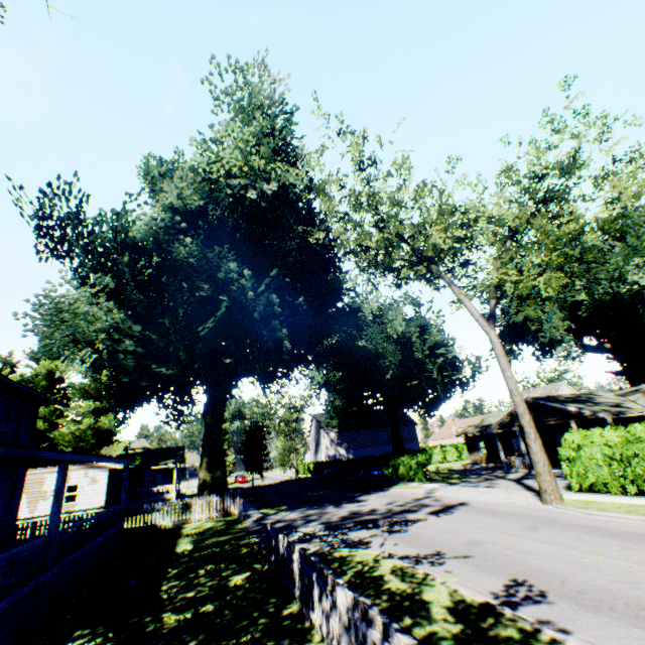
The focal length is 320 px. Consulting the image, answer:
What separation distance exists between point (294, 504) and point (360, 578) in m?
18.4

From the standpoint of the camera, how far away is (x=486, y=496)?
62.2 feet

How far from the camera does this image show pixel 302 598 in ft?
25.7

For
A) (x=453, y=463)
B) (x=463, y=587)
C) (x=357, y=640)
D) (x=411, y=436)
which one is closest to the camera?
(x=357, y=640)

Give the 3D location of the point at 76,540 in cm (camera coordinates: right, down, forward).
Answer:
(-922, 816, 1206)

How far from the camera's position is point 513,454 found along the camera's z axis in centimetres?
3434

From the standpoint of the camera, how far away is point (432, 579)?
8.43 metres

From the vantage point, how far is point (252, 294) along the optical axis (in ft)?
58.5

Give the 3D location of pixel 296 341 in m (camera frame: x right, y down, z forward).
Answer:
(-1.84, 1.34, 23.12)

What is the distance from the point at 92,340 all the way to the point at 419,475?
93.9 feet

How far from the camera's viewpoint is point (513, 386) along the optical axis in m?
17.3

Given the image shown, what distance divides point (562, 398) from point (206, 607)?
96.4 ft

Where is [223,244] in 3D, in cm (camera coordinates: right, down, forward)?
(-624, -491, 2028)

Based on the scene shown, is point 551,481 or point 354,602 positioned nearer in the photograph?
point 354,602

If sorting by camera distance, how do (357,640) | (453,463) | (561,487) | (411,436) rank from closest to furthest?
(357,640)
(561,487)
(453,463)
(411,436)

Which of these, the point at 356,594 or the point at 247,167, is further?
the point at 247,167

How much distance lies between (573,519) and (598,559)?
475cm

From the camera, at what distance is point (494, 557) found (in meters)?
9.69

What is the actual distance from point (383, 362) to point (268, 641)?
3807cm

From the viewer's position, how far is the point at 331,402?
5612cm

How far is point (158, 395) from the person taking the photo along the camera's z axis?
28.3m

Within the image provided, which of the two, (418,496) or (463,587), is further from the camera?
(418,496)

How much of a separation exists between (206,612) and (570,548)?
1058 centimetres
